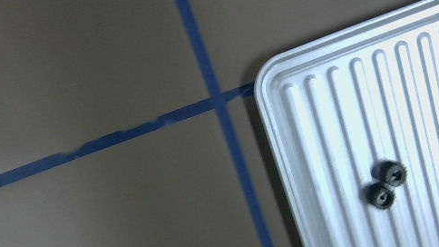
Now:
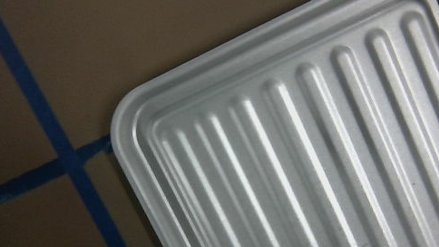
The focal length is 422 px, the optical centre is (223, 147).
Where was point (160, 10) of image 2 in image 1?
[293, 4]
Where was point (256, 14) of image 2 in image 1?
[353, 14]
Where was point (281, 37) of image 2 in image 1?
[367, 31]
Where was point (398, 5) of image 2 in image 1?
out of view
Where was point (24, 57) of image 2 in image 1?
[198, 26]
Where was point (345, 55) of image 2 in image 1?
[403, 47]
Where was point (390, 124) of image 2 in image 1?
[423, 93]
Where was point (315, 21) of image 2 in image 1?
[389, 23]
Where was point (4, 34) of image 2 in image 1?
[186, 9]
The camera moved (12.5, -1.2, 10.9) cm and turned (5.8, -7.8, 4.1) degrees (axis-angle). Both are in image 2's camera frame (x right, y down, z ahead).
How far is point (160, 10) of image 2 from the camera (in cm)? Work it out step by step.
Same point in image 1: (293, 4)
Lens distortion: small
Without the rotation = (293, 4) rotated by (-5.8, 7.8, -4.1) degrees = (342, 40)
Parallax in x = 342 - 160 = 182 px
Pixels from centre = 342 - 223 = 119 px
Depth = (focal length * move right - pixels from centre * move ahead) / parallax = (422 * 12.5 - 119 * 10.9) / 182 = (5275 - 1297.1) / 182 = 3977.9 / 182 = 21.9 cm
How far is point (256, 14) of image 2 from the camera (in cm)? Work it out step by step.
Same point in image 1: (353, 14)
Lens distortion: small
Without the rotation = (353, 14) rotated by (-5.8, 7.8, -4.1) degrees = (406, 43)
Parallax in x = 406 - 256 = 150 px
Pixels from centre = 406 - 223 = 183 px
Depth = (focal length * move right - pixels from centre * move ahead) / parallax = (422 * 12.5 - 183 * 10.9) / 150 = (5275 - 1994.7) / 150 = 3280.3 / 150 = 21.9 cm
